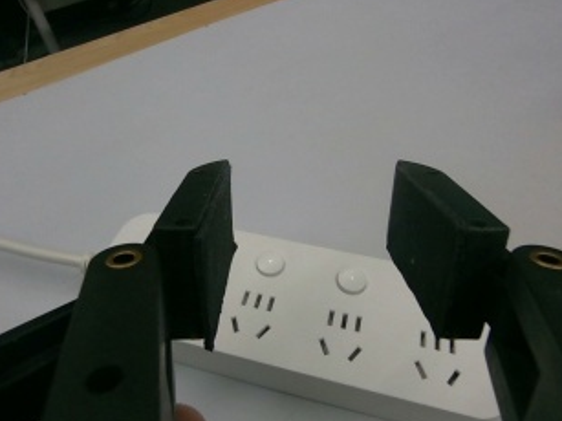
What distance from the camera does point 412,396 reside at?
0.540ft

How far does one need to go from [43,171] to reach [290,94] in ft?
0.711

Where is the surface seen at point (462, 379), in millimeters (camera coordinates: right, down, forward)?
(77, 72, 168)

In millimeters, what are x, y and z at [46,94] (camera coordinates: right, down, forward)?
(-225, -112, 380)

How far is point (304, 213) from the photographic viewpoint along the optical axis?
27.2 cm

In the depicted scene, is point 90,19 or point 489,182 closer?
point 489,182

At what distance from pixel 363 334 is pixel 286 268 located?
5.1 cm

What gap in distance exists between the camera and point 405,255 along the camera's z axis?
0.102 meters

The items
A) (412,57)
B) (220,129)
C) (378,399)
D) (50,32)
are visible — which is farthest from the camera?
(50,32)

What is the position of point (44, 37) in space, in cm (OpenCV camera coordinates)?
(-82.4, -60.4, 138.2)

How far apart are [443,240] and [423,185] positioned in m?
0.017

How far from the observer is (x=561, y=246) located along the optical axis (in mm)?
246

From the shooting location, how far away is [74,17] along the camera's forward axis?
5.272 ft

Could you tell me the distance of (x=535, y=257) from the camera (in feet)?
0.247

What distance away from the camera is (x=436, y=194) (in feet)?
0.296

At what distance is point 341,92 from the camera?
369mm

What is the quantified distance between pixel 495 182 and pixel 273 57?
0.252m

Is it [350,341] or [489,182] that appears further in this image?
[489,182]

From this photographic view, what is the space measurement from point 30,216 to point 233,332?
0.186 meters

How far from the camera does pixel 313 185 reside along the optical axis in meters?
0.288

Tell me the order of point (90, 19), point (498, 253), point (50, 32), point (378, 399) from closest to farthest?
point (498, 253) < point (378, 399) < point (50, 32) < point (90, 19)

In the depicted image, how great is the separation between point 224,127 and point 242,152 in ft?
0.128

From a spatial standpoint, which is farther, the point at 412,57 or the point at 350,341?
the point at 412,57
